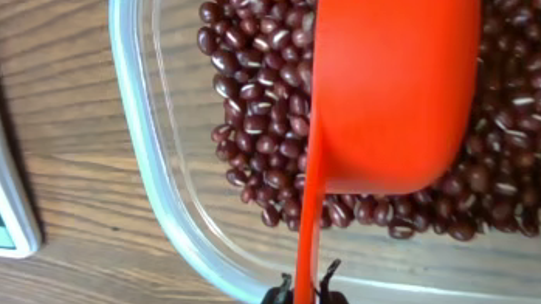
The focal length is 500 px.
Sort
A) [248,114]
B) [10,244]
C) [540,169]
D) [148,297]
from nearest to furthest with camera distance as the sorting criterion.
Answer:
[540,169] → [248,114] → [148,297] → [10,244]

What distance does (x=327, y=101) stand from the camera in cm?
9.6

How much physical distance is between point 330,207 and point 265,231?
8.3cm

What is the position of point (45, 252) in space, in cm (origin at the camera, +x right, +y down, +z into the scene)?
(-14.1, 6.3, 33.4)

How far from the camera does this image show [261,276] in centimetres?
24.3

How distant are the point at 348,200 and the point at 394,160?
5.6 centimetres

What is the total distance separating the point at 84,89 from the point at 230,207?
0.331 feet

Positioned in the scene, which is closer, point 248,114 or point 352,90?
point 352,90

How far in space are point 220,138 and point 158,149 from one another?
22 millimetres

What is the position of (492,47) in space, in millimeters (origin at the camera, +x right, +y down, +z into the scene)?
(63, -30, 137)

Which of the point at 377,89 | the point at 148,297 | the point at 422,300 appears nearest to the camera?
the point at 377,89

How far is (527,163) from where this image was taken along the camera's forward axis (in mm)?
132

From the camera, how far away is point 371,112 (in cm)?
9.6

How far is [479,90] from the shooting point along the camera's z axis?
139 mm

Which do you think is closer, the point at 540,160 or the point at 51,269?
the point at 540,160

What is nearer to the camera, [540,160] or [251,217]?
[540,160]

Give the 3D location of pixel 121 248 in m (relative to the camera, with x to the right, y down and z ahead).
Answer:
(-0.082, 0.054, 0.293)

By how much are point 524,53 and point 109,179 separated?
0.22 m

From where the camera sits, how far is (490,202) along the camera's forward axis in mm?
136

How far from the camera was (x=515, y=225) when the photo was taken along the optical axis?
13.4cm

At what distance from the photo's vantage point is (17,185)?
31.2cm

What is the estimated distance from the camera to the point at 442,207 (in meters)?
0.14

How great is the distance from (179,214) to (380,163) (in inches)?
2.89
